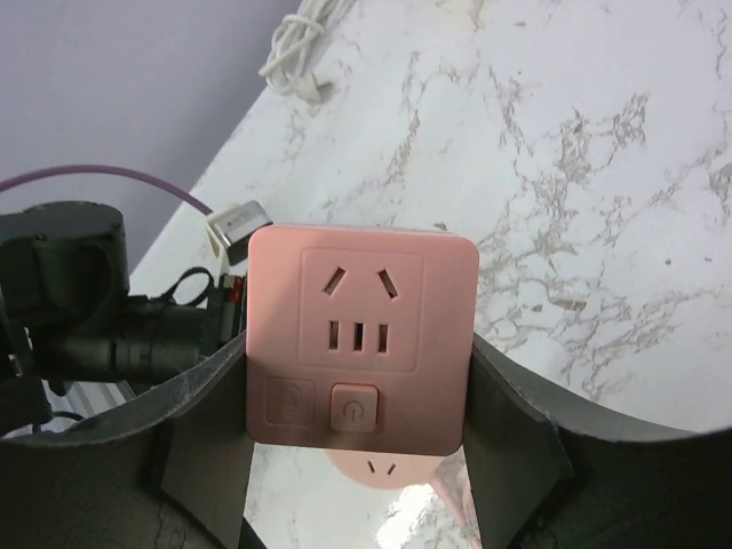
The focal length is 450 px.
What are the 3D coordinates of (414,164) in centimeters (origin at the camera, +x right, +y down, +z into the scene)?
(5.0, -11.0, 44.0)

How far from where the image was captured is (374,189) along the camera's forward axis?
1.483 feet

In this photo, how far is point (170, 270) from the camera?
1.808 feet

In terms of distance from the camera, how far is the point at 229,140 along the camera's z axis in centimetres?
59.4

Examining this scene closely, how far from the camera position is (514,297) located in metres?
0.350

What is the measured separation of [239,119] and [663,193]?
54.2 cm

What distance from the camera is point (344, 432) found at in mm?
117

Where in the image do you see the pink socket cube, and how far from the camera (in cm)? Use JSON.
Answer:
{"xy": [360, 331], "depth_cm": 11.6}

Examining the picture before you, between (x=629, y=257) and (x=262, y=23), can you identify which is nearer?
(x=629, y=257)

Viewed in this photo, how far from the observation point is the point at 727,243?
297 mm

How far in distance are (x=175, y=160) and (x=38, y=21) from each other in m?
0.206

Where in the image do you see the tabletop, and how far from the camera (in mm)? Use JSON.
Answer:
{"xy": [595, 173], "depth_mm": 355}

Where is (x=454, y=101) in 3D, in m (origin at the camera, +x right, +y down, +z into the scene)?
(0.091, -0.174, 0.446)

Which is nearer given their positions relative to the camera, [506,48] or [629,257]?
[629,257]

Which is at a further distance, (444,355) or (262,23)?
(262,23)

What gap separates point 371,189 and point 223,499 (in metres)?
0.380

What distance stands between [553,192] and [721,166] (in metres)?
0.112

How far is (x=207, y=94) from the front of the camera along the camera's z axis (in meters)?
0.603

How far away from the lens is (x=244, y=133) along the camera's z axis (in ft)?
1.917
